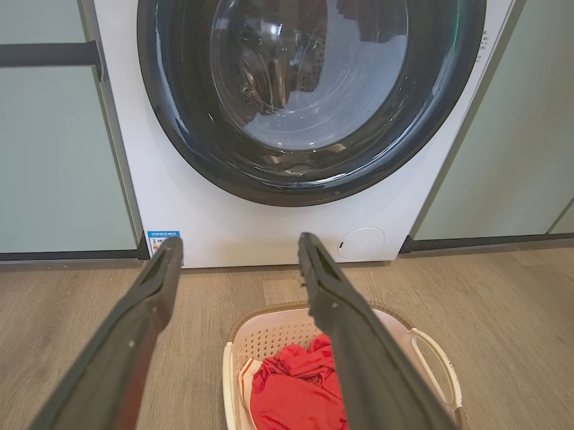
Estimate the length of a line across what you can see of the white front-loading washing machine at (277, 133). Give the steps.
Actual span ≈ 59.8 cm
Edges: (122, 133), (456, 133)
Apparent span = 456 − 122 = 334 px
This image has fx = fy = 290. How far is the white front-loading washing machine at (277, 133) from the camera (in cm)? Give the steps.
Depth = focal length × actual span ÷ apparent span = 290 × 59.8 ÷ 334 = 51.9 cm
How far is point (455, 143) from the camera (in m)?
0.570
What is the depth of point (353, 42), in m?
0.442
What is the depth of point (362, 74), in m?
0.471
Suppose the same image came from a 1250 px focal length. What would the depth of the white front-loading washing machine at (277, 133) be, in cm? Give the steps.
Depth = focal length × actual span ÷ apparent span = 1250 × 59.8 ÷ 334 = 223.8 cm
